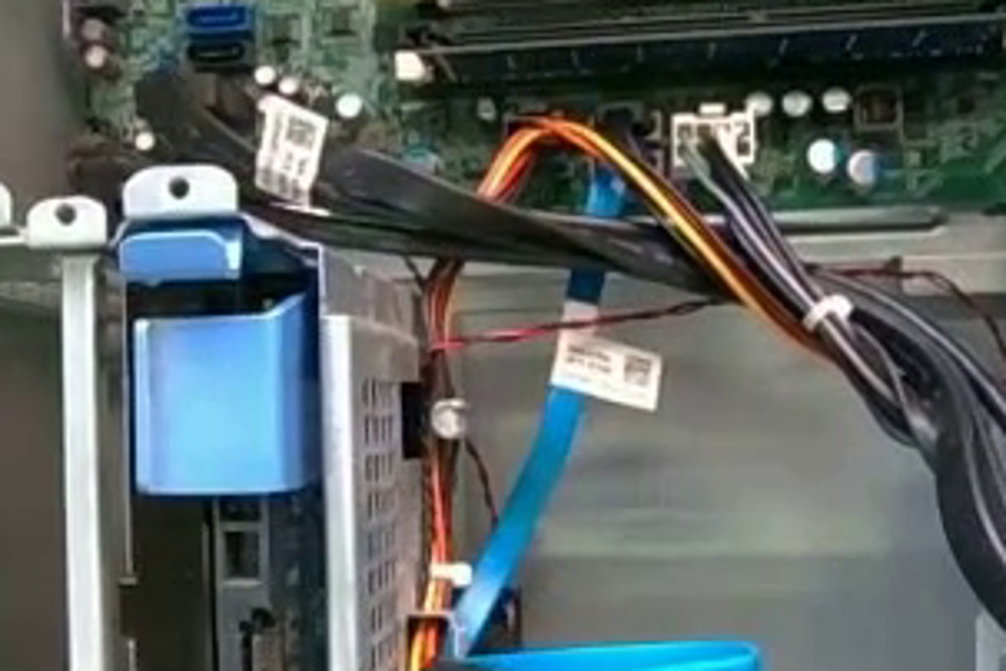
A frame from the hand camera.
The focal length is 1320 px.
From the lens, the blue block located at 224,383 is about 19.4 cm away.
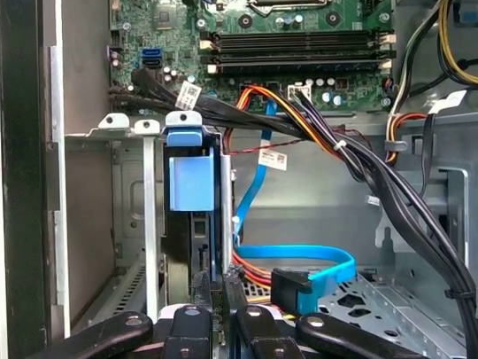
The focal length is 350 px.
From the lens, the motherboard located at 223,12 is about 30.6 cm away.
